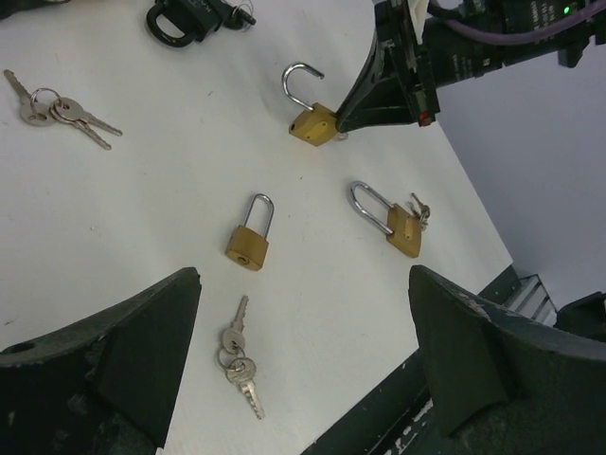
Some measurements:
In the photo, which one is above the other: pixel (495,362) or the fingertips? the fingertips
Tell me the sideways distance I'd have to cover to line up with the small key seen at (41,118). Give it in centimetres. left: 17.0 centimeters
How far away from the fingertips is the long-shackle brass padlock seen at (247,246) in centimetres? about 14.3 centimeters
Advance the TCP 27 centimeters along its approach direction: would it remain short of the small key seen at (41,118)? no
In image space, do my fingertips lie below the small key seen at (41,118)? yes
